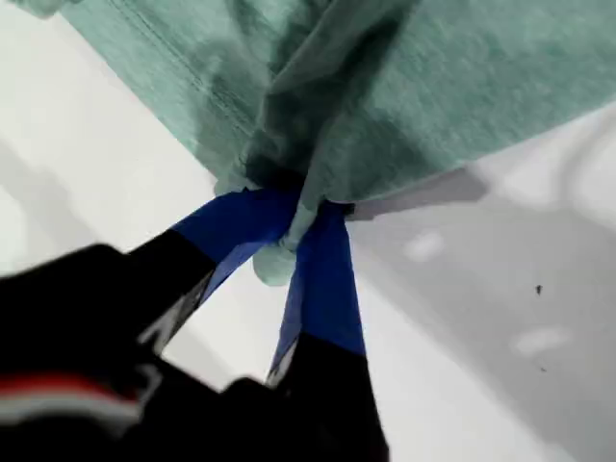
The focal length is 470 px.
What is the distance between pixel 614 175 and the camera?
0.12m
